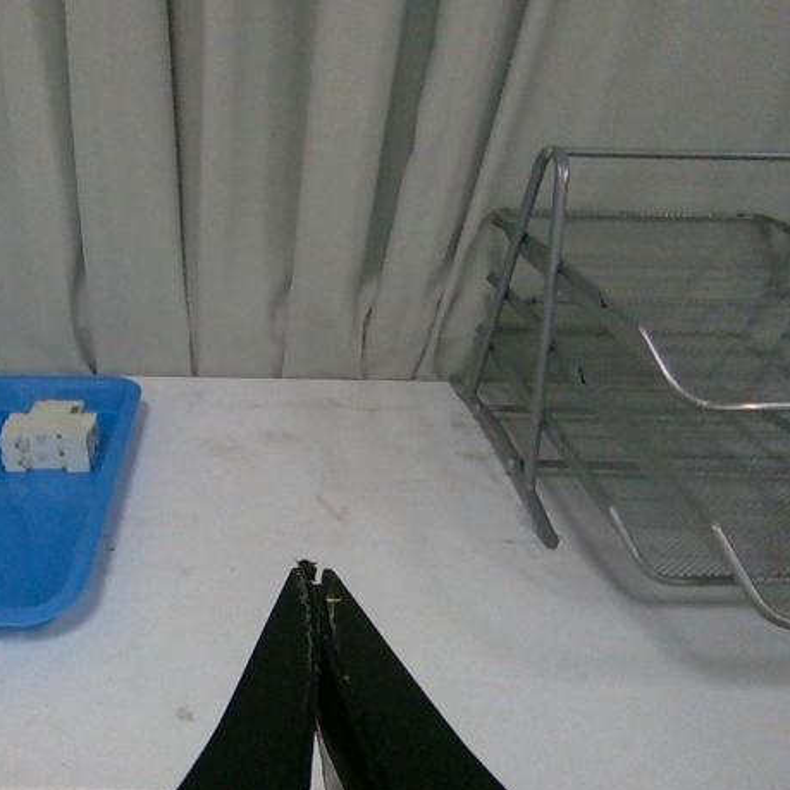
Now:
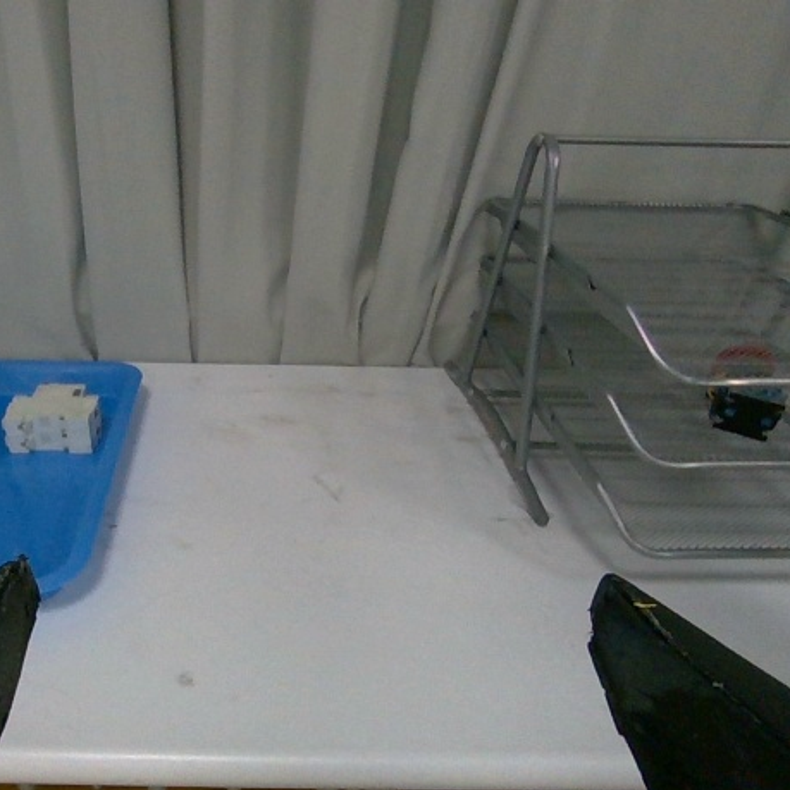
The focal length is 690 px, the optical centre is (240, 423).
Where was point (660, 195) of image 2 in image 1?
[669, 207]
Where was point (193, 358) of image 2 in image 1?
[194, 372]
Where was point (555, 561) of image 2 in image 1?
[565, 587]
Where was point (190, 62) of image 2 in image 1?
[190, 73]
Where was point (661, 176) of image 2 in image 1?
[671, 188]
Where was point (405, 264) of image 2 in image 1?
[409, 277]
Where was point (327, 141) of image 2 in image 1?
[330, 154]
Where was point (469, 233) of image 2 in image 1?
[474, 246]
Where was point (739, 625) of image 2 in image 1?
[757, 655]
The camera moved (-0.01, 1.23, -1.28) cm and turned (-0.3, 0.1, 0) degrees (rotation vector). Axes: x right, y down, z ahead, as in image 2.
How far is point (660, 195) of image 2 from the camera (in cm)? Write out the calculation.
Same point in image 1: (669, 207)
Lens distortion: small
With the camera's turn undone = (669, 207) rotated by (0.3, -0.1, 0) degrees = (668, 203)
Disparity in x = 668 - 660 = 8 px, too small to triangulate
Estimated depth ≈ 63.7 cm
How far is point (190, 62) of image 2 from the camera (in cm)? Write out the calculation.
Same point in image 1: (190, 73)
Lens distortion: small
With the camera's turn undone = (190, 73) rotated by (0.3, -0.1, 0) degrees = (189, 68)
Disparity in y = 68 - 62 = 6 px, too small to triangulate
Estimated depth ≈ 58.3 cm
